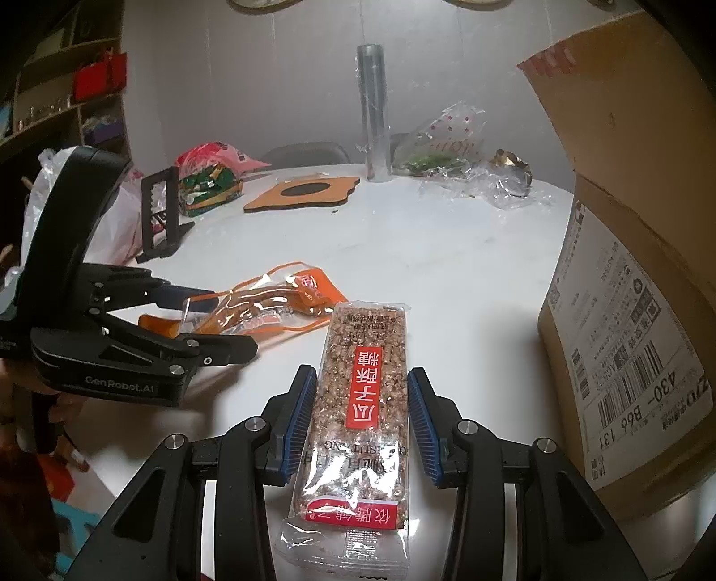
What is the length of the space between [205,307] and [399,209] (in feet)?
0.954

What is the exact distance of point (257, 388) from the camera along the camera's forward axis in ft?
0.502

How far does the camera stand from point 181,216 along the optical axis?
0.489 meters

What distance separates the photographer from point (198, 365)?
0.404 ft

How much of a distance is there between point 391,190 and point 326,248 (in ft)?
0.813

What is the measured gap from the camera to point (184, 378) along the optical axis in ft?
0.331

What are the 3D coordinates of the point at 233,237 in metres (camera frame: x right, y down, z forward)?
(-0.170, -0.092, 0.345)

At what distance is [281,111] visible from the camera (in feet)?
3.227

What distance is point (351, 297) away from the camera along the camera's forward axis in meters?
0.217

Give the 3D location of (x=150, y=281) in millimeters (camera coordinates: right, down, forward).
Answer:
(-153, -17, 161)

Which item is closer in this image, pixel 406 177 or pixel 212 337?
pixel 212 337

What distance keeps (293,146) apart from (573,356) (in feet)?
3.460

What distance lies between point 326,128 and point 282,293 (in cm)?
111.3

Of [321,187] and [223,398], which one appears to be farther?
[321,187]

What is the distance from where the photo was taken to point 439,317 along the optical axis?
19.2cm

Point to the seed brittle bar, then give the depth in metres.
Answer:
(365,389), 0.117 metres

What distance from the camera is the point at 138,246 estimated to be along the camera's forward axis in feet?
1.174

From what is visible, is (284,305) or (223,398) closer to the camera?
(223,398)
